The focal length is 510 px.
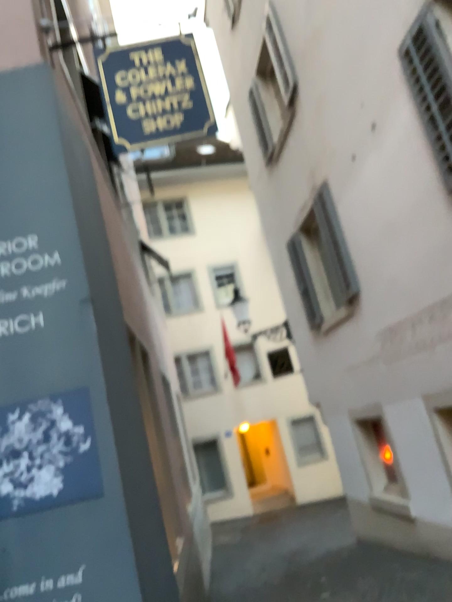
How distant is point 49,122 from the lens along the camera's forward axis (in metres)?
2.90

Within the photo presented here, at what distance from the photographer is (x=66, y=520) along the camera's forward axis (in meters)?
2.30

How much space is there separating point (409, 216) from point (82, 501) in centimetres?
381

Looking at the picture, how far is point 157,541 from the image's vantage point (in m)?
2.85

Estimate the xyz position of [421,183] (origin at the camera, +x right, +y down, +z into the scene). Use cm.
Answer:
(174, -98, 450)

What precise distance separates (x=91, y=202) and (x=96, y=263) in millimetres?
598

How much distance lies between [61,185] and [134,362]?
2181 millimetres

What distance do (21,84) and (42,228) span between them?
3.06 feet

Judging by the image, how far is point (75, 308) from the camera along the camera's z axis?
8.47 ft

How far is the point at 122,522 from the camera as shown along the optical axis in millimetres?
2283

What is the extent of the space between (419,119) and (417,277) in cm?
145

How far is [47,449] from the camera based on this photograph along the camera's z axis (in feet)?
7.82

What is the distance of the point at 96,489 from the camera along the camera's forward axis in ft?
7.66

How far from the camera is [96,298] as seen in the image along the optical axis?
2.70 meters

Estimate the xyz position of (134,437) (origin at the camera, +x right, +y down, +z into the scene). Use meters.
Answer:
(-0.50, 0.80, 2.84)

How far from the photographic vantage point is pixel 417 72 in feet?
13.6

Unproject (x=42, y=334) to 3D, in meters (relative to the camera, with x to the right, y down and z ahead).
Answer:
(-0.91, 0.20, 2.56)
